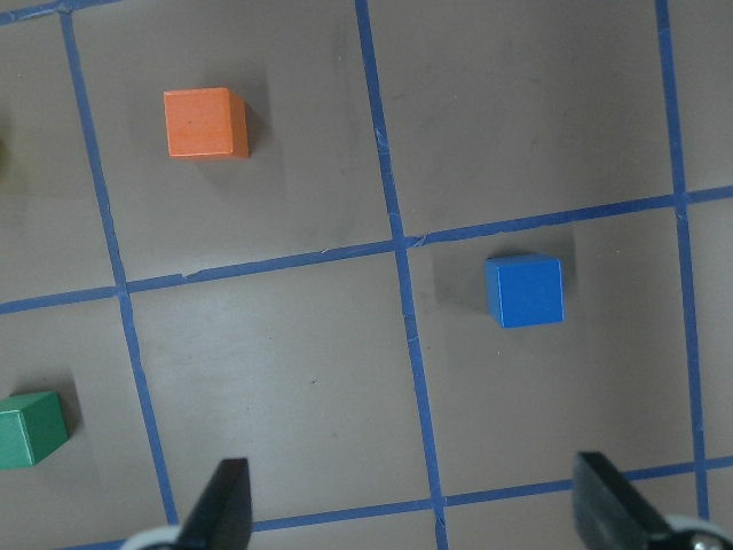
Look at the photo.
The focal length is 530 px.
Operator: teleop check: sideways distance from claw to the green cube?
Robot: 29.4 cm to the left, roughly.
Operator: how far forward along the gripper's pointing direction is the green cube relative to the finger tips
Robot: The green cube is 27.3 cm ahead.
